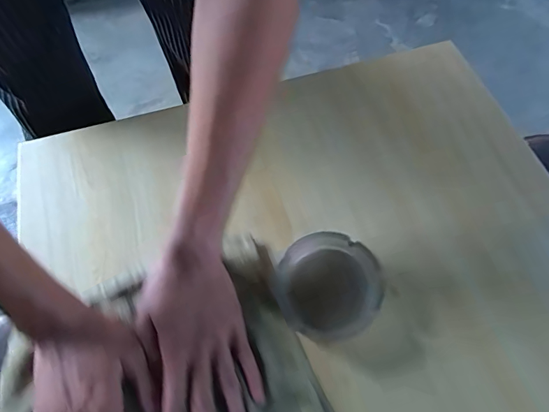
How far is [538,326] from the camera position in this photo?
37.5 cm

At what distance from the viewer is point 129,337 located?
36.0 centimetres

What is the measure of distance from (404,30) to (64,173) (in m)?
1.278

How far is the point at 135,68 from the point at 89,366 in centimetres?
117.5

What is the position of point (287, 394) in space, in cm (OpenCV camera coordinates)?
(1.2, 17.0, 35.3)

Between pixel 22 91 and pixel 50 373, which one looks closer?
pixel 50 373

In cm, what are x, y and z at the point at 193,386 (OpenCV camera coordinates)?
(-7.1, 15.7, 34.1)

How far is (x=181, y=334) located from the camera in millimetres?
354

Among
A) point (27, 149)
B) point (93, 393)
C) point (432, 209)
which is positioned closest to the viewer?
point (93, 393)

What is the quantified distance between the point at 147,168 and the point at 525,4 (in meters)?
1.543

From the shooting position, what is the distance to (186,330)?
1.169 feet

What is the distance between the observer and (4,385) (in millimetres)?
375

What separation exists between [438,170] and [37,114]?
0.517 m

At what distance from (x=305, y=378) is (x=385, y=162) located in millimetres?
262

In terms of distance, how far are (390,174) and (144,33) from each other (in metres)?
1.183

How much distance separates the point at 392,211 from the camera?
43.8 centimetres

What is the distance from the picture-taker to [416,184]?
17.82 inches

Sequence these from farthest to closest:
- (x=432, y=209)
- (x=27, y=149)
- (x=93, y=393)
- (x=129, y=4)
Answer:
(x=129, y=4), (x=27, y=149), (x=432, y=209), (x=93, y=393)

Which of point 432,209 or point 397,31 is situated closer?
point 432,209

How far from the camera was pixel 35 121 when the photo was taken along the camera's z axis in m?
0.526

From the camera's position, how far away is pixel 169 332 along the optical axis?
0.353 meters

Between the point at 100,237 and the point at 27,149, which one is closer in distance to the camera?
the point at 100,237

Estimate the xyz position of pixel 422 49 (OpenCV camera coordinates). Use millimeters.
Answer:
(210, -222, 555)
